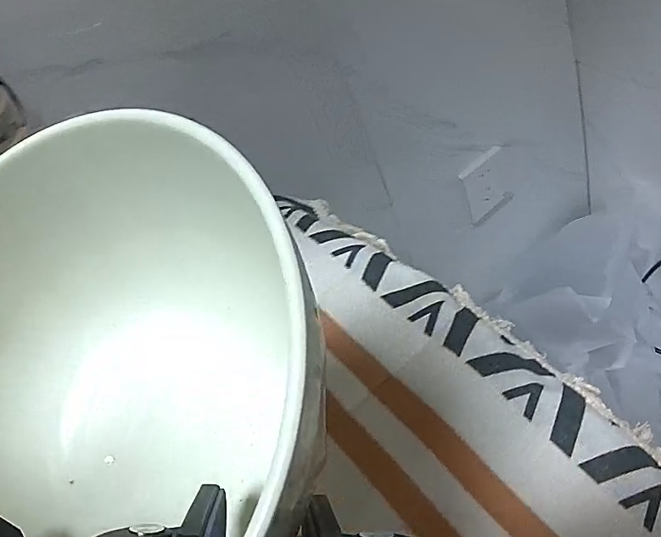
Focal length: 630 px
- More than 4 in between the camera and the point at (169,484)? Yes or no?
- Yes.
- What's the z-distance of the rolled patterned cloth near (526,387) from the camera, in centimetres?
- 30.9 cm.
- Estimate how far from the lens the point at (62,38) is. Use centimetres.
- 46.1 cm.
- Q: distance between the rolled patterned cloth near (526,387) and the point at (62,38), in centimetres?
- 43.0 cm.
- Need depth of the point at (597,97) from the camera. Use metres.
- 0.875 m.
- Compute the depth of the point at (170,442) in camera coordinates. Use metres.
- 0.169 m.
